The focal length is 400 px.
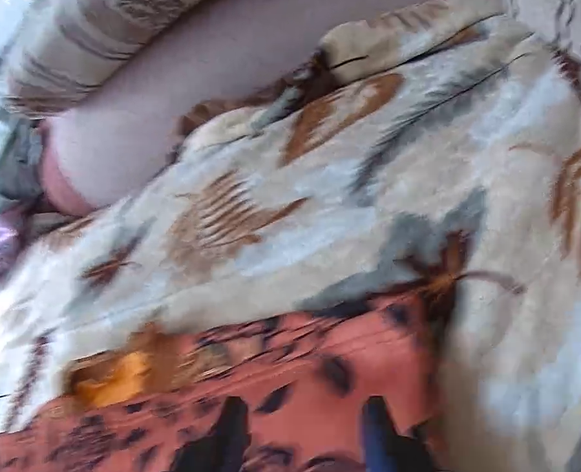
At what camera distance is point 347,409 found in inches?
7.34

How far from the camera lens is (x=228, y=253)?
0.35m

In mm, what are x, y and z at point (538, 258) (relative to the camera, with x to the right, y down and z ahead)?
(145, 8, 202)

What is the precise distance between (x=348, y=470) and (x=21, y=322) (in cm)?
57.7

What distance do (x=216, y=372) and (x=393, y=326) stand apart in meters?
0.13

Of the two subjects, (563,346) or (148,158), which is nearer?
(563,346)

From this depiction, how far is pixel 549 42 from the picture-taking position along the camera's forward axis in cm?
32.2

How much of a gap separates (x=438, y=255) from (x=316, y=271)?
90 mm

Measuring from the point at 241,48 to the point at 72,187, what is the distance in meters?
0.36

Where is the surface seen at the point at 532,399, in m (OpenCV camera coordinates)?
(0.121, 0.077, 0.158)

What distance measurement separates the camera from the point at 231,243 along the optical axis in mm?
359

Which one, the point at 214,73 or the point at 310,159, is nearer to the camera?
the point at 310,159

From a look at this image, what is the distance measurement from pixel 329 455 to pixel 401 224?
0.17 meters

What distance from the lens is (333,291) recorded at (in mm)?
269

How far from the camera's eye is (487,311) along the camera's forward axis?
0.20 m

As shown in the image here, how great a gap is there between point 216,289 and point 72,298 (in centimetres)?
26.8

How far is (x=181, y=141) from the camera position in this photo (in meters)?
0.55

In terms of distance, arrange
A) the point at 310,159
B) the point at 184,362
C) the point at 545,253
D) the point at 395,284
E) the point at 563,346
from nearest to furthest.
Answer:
the point at 563,346
the point at 545,253
the point at 395,284
the point at 184,362
the point at 310,159

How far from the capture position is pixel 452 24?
0.40m

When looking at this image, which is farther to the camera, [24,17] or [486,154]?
[24,17]

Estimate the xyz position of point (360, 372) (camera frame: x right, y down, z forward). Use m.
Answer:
(0.037, 0.071, 0.197)

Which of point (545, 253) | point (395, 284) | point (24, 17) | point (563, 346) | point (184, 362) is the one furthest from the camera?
point (24, 17)

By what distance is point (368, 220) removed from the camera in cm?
29.4
